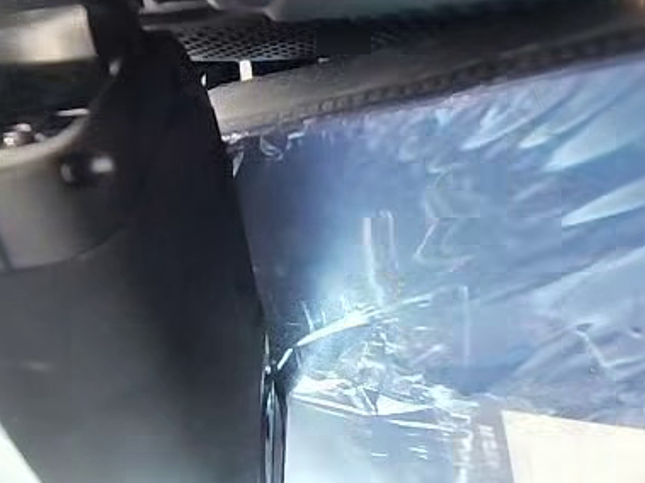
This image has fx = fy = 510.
Quick one: depth of the surface at (57, 107) (inches)? Number only.
1.8
depth of the surface at (102, 22)
In inches, please. Number only.
1.7
Please tell me the depth of the surface at (489, 135) as seen from the camera. In inches, please. Number only.
2.4
The surface at (441, 16) further away than the surface at (58, 135)?
yes
